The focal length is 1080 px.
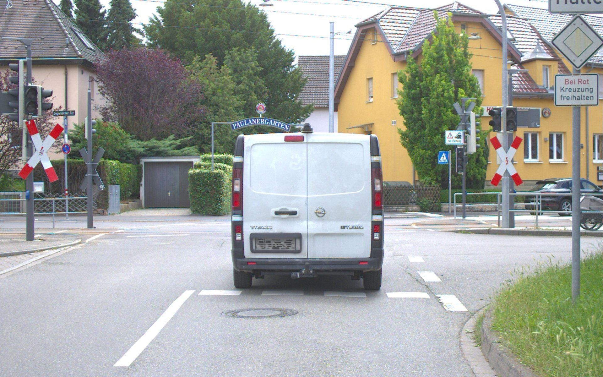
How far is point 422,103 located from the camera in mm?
52097

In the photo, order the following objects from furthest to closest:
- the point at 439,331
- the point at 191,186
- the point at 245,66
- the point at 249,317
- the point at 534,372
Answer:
the point at 245,66, the point at 191,186, the point at 249,317, the point at 439,331, the point at 534,372

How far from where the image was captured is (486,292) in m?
13.6

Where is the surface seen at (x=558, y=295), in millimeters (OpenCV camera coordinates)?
(2657, 1129, 11026)

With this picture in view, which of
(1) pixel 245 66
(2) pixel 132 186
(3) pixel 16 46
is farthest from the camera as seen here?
(1) pixel 245 66

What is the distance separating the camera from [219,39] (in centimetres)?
6355

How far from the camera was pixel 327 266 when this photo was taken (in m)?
12.3

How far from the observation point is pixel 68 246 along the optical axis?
21173 millimetres

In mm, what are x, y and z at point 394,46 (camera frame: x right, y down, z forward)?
(4988, -7227, 56700)

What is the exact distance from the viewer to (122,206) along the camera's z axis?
45.7 meters

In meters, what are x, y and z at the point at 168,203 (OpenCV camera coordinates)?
(-6.25, 0.91, 51.32)

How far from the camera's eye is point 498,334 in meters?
9.17

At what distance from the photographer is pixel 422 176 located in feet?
177

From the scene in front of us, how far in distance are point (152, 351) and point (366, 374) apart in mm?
1874

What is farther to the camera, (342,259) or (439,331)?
(342,259)

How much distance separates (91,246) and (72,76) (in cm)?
3512

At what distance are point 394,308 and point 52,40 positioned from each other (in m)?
47.2

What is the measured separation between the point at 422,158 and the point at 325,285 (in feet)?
127

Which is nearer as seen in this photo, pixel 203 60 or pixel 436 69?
pixel 436 69

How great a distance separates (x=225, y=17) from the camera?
2538 inches

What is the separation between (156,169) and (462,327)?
41.7m

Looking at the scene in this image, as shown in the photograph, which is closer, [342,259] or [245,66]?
[342,259]

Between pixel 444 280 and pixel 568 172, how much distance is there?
1712 inches
